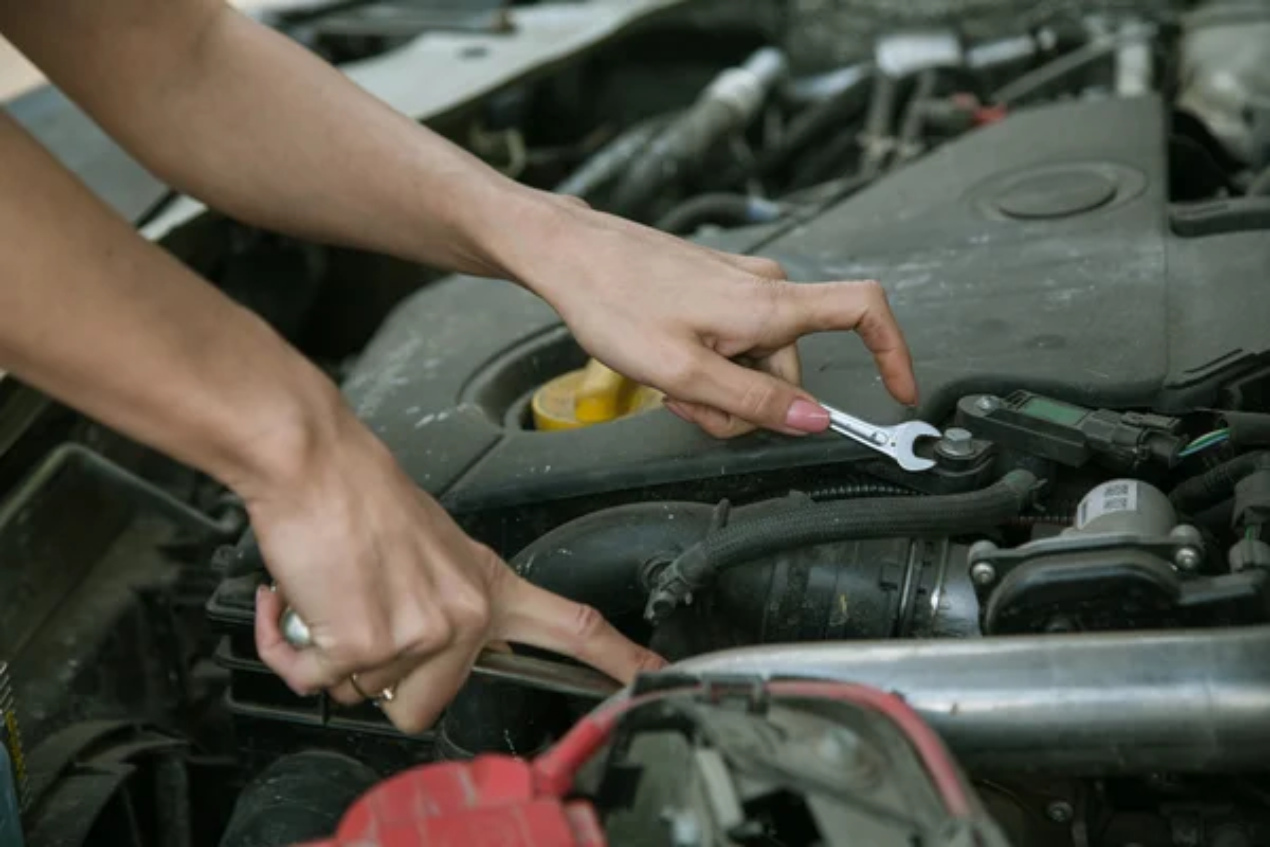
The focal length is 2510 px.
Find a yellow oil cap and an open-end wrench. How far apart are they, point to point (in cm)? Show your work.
Yellow oil cap: pixel (589, 399), depth ≈ 135.5 cm
Open-end wrench: pixel (500, 665), depth ≈ 114.5 cm
Gap in the image plane ≈ 12.9 cm
Depth gap = 135.5 − 114.5 = 21.0 cm
Distance = √(gap in the image plane² + depth gap²) = √(12.9² + 21.0²) = 24.6 cm
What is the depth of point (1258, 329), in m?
1.254
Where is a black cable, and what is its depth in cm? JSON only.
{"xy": [835, 530], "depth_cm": 114.5}
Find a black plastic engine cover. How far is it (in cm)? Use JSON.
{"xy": [951, 276], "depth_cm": 140.8}
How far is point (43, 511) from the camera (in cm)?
143.5
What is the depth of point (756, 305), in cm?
120.7
